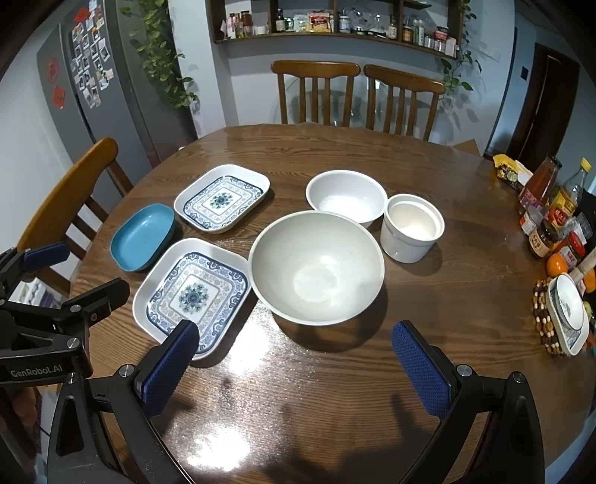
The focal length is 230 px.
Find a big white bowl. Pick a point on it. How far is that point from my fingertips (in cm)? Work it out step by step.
Where the fingertips would meet: at (297, 317), depth ≈ 12.9 cm
Big white bowl: at (315, 266), depth ≈ 28.3 cm
Forward = object depth - fingertip depth = 28.3 - 12.9 = 15.4 cm
Right of the fingertips ≈ 2.3 cm
Down from the fingertips ≈ -2.2 cm
Straight-line distance = sqrt(forward^2 + right^2 + down^2) = sqrt(15.4^2 + 2.3^2 + (-2.2)^2) = 15.7 cm
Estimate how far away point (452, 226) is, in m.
0.328
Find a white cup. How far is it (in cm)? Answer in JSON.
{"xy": [412, 222], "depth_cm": 28.7}
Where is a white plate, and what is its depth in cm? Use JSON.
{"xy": [199, 281], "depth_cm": 28.3}
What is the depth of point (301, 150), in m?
0.469
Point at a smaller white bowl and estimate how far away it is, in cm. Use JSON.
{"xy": [350, 194], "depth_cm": 34.6}
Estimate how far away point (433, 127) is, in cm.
108.9
